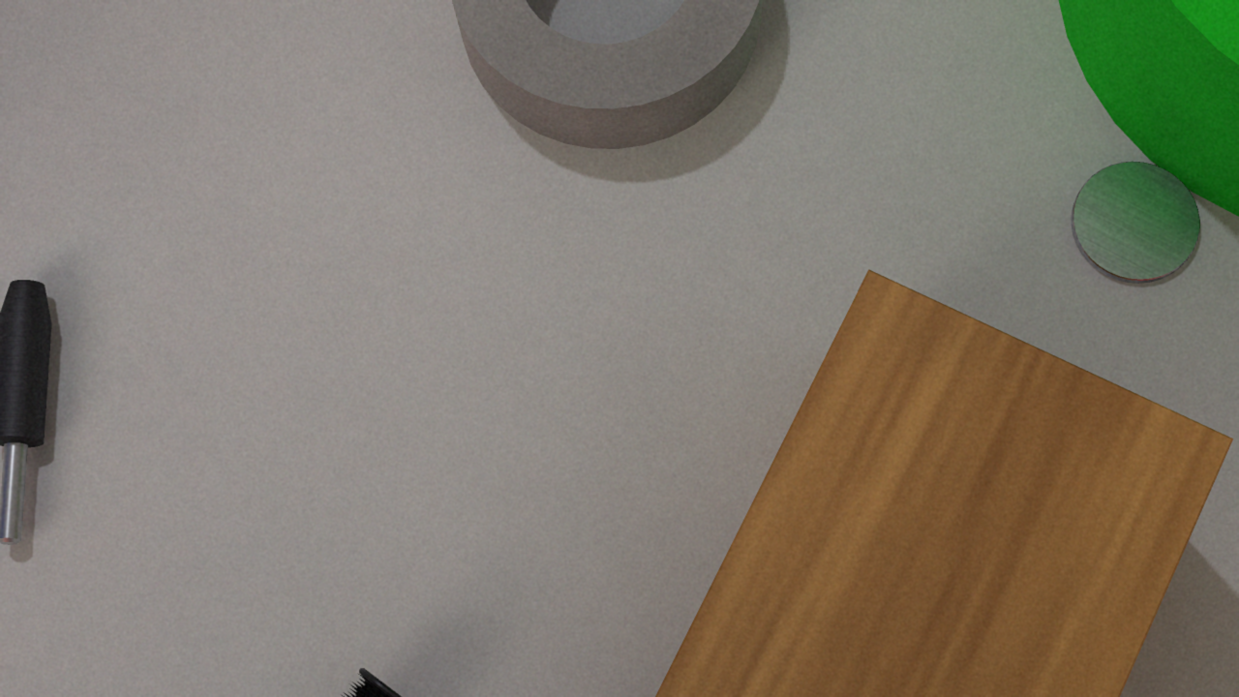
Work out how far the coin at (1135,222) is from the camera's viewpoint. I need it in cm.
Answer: 35.1
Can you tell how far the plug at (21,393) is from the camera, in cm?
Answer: 34.3
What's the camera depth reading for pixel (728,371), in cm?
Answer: 34.8
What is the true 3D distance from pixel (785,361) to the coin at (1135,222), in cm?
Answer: 6.8
